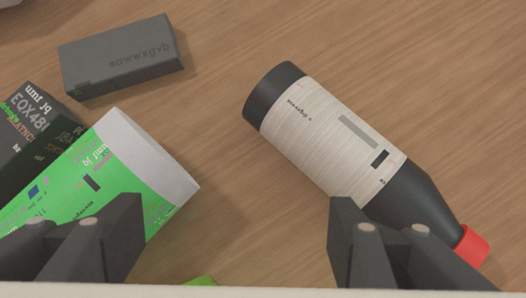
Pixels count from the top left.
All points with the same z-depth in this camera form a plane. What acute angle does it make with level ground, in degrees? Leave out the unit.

15

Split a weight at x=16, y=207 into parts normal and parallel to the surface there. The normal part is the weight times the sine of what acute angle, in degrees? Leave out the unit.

61

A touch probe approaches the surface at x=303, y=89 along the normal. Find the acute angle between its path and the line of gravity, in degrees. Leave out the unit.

20

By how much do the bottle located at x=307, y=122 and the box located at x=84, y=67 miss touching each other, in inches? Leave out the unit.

2.5

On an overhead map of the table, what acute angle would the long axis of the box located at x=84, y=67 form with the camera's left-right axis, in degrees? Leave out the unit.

18

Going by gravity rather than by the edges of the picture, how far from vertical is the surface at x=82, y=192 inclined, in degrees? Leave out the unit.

84

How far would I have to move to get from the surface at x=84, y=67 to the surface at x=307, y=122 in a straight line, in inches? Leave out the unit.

6.2

